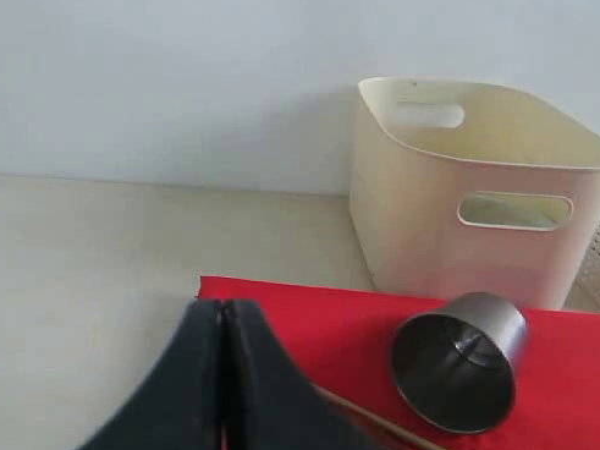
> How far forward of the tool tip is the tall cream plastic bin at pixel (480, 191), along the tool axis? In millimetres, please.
296 millimeters
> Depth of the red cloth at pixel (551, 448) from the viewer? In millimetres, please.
350 millimeters
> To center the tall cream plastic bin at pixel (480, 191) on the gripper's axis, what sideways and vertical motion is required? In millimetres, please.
Right 183 millimeters; down 83 millimeters
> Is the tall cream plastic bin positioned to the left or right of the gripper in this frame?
Right
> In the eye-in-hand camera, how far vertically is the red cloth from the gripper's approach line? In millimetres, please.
Down 194 millimeters
